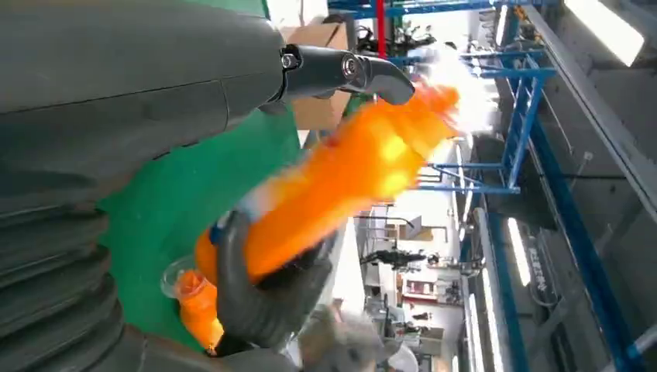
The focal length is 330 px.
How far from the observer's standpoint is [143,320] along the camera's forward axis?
0.387 meters

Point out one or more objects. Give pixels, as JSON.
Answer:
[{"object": "bottle", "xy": [349, 178]}]

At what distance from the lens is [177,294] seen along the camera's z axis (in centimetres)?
42.4

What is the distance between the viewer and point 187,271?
0.450 meters
